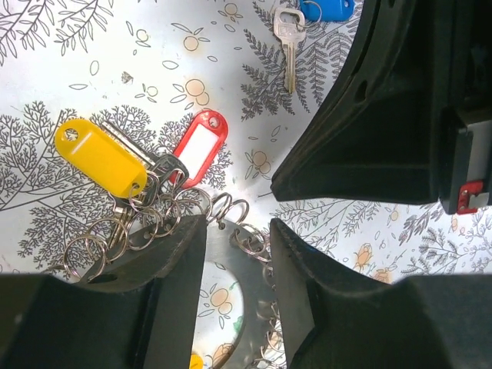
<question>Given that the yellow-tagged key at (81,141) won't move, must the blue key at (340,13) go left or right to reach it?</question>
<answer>left</answer>
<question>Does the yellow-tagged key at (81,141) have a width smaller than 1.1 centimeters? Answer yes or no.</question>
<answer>no</answer>
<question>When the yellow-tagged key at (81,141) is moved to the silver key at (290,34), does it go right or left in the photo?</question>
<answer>right</answer>
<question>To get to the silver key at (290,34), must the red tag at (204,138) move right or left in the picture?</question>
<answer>right</answer>
